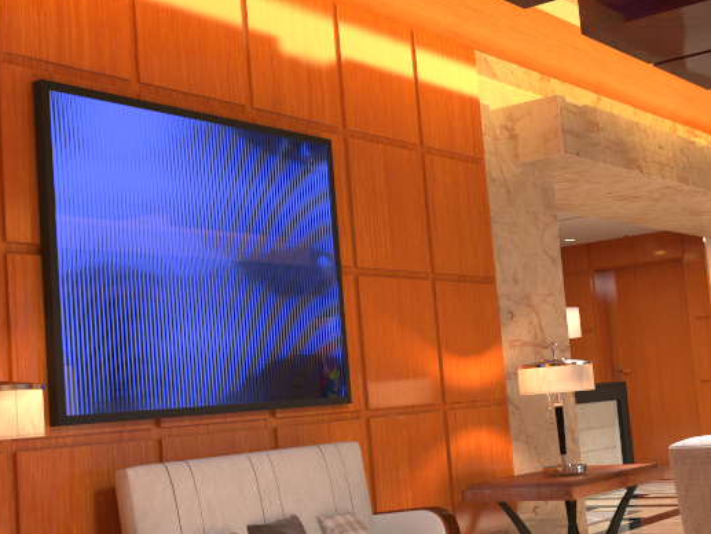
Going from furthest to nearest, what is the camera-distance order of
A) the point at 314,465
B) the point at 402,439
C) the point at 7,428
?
1. the point at 402,439
2. the point at 314,465
3. the point at 7,428

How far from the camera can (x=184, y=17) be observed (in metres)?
5.99

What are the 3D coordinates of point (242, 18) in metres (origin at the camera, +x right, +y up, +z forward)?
(-0.59, 1.30, 6.38)

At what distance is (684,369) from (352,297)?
10.2m

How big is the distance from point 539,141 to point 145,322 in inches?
159

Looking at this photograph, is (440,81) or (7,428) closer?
(7,428)

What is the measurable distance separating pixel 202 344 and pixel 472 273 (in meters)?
2.64

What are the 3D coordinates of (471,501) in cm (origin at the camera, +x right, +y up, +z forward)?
(67, -137, 711)

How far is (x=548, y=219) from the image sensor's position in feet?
29.3

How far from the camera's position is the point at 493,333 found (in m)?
7.98

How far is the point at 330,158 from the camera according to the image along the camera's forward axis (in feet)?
22.0

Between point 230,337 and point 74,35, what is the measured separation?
62.3 inches

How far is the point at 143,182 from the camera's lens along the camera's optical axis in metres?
5.54

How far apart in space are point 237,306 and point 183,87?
3.59ft

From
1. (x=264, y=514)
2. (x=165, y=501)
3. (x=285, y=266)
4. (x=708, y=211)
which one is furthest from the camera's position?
(x=708, y=211)

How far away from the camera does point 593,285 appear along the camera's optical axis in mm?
16437

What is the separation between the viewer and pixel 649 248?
16.0 meters

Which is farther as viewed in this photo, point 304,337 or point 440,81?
point 440,81

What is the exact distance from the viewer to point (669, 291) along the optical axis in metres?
16.2

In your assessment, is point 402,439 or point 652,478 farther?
point 652,478

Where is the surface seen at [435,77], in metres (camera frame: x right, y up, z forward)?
(0.51, 1.22, 7.83)

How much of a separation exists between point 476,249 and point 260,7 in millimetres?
2341

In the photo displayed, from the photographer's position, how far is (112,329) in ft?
17.3
